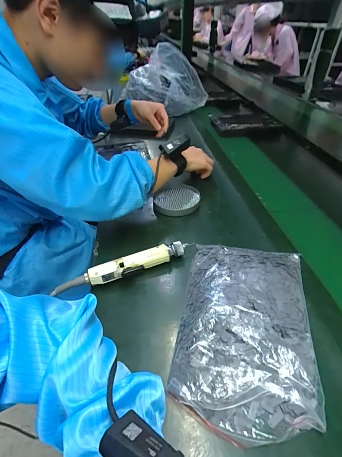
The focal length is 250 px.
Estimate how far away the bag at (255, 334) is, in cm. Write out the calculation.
Edges: (245, 248), (246, 448)
True size ~ 29.1 cm
Size in the image = sqrt((246 - 245)**2 + (448 - 248)**2) = 200 px
Distance from the camera = focal length * true size / size in the image = 250 * 29.1 / 200 = 36.4 cm
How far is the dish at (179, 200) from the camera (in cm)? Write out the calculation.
Edges: (153, 199), (200, 199)
True size ~ 11.8 cm
Size in the image = 200 - 153 = 47 px
Distance from the camera = focal length * true size / size in the image = 250 * 11.8 / 47 = 62.8 cm
